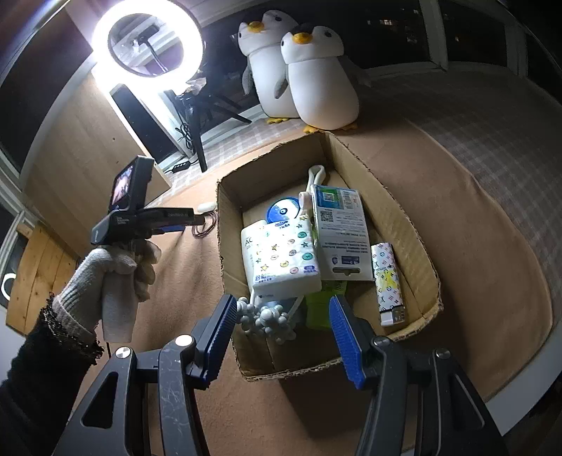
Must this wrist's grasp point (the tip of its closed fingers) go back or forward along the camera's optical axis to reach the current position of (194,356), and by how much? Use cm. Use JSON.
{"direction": "back", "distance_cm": 5.9}

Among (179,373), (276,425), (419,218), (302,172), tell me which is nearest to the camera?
(179,373)

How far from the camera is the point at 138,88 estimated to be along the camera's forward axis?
34.5 cm

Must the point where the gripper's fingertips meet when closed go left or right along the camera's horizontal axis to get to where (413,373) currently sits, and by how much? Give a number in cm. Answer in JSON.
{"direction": "right", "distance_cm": 4.9}

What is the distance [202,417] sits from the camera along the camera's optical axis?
0.187 metres

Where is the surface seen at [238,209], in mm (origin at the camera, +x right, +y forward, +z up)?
(-65, 316, 50)

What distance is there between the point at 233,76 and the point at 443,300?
2.088 ft

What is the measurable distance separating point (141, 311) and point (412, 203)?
45.8 cm

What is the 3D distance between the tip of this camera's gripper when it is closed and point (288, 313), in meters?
0.050

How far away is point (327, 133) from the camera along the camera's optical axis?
257 millimetres

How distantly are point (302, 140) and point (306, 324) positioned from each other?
0.761 ft

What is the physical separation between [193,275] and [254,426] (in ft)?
0.749

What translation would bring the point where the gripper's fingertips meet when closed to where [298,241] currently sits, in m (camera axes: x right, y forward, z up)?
(0.013, 0.055, 0.038)

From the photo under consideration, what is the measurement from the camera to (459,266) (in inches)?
6.77

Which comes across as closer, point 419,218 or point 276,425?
point 276,425

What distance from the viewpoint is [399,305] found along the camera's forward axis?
17.0cm

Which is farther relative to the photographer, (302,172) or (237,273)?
(302,172)

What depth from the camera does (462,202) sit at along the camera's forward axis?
0.201 meters

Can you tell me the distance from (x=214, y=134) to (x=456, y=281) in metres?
0.633

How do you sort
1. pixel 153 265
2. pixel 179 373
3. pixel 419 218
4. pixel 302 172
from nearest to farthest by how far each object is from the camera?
pixel 179 373, pixel 419 218, pixel 302 172, pixel 153 265

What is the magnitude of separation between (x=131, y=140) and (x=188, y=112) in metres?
0.156

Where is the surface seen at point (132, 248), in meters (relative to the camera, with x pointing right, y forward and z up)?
(-0.173, 0.207, -0.007)

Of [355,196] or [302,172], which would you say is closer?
[355,196]

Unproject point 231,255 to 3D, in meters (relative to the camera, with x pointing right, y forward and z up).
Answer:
(-0.056, 0.235, -0.014)

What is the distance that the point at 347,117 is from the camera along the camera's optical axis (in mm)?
320

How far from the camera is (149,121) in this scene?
457mm

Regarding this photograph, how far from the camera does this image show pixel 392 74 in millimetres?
445
